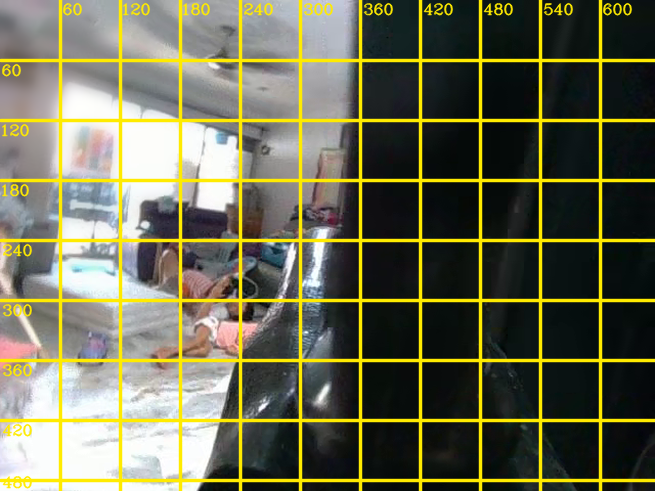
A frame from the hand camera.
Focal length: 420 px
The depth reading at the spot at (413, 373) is 6.3 centimetres.
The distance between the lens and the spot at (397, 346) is 6.3 centimetres.
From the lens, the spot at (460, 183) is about 6.3 centimetres away.
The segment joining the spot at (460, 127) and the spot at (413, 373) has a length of 3.7 centimetres.
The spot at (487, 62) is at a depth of 5.2 centimetres.
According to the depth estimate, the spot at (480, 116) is 5.7 centimetres from the camera.
